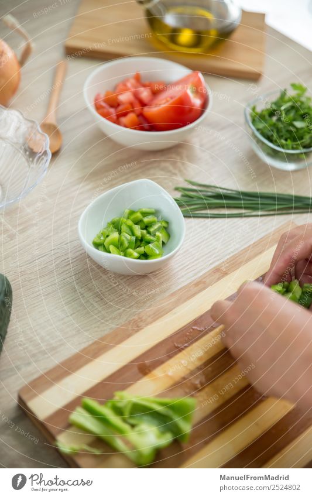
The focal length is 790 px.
The estimated width of the white ceramic bowl at (x=148, y=74) is 13.5 cm.
To fit around the bowl of diced green pepper at (x=132, y=228), the fingers should spread 10.7 cm.
The bowl of chopped tomato at (x=147, y=101) measures 14.7 cm across.
